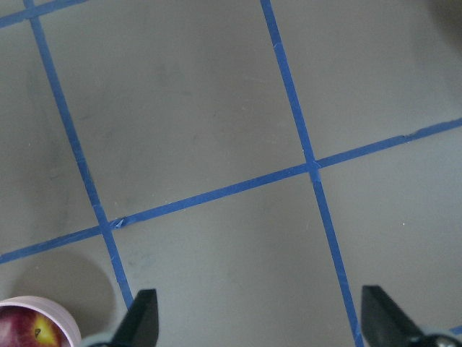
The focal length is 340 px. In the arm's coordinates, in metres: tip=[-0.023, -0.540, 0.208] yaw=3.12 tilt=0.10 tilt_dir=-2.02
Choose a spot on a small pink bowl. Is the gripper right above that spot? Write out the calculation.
Small pink bowl: pixel (42, 305)
Where the gripper would land: (238, 224)
Error right in the picture ~ -0.200 m
Error up in the picture ~ -0.072 m
Picture right, in the arm's axes = (cos(yaw), sin(yaw)) = (cos(3.12), sin(3.12)) = (-1.000, 0.022)
Picture up, in the arm's axes = (-sin(yaw), cos(yaw)) = (-0.022, -1.000)
Move = error right * picture right + error up * picture up = -0.200 * (-1.000, 0.022) + (-0.072) * (-0.022, -1.000) = (0.202, 0.068) m
New position = tip + move = (-0.023, -0.540) + (0.202, 0.068) = (0.179, -0.472) m
Length of the move = sqrt(0.202**2 + 0.068**2) = 0.213 m
Lined up (within 0.02 m)? 0.213 >= 0.02, so no
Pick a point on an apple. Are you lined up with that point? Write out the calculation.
Apple: pixel (24, 328)
Where the gripper would land: (238, 224)
Error right in the picture ~ -0.216 m
Error up in the picture ~ -0.094 m
Picture right, in the arm's axes = (cos(yaw), sin(yaw)) = (cos(3.12), sin(3.12)) = (-1.000, 0.022)
Picture up, in the arm's axes = (-sin(yaw), cos(yaw)) = (-0.022, -1.000)
Move = error right * picture right + error up * picture up = -0.216 * (-1.000, 0.022) + (-0.094) * (-0.022, -1.000) = (0.218, 0.089) m
New position = tip + move = (-0.023, -0.540) + (0.218, 0.089) = (0.195, -0.451) m
Length of the move = sqrt(0.218**2 + 0.089**2) = 0.235 m
Lined up (within 0.02 m)? 0.235 >= 0.02, so no
